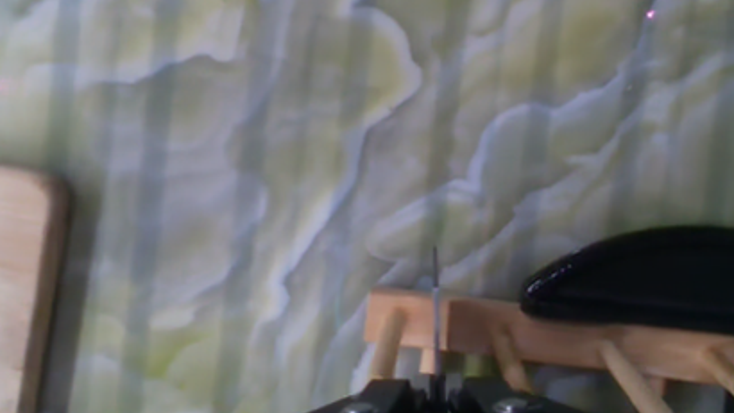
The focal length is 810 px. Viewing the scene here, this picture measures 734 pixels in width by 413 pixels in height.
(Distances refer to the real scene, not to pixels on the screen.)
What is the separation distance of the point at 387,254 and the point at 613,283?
0.096 meters

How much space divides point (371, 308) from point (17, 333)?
0.142 m

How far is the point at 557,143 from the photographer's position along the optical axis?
1.111 feet

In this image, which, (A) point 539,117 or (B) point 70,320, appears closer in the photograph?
(A) point 539,117

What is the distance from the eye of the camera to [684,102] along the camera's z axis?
33.3 centimetres

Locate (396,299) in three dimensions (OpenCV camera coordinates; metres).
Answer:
(0.012, 0.039, 0.339)

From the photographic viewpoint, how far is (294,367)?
358 mm

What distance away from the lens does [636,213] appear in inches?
13.36

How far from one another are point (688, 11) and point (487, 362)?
0.173 metres

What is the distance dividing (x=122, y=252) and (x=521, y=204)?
0.560ft

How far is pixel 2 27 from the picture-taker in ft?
1.150

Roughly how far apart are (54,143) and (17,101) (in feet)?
0.076

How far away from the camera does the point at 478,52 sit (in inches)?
13.26

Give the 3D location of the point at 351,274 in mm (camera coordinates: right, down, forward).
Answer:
(-6, 29, 352)

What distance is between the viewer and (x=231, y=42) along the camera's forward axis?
1.129 feet

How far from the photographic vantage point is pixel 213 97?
347mm

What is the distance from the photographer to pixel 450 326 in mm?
337

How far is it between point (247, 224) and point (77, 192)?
0.072 meters

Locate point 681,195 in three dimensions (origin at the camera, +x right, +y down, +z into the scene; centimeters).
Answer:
(13.5, -0.4, 33.7)

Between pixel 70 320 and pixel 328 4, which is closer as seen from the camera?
pixel 328 4
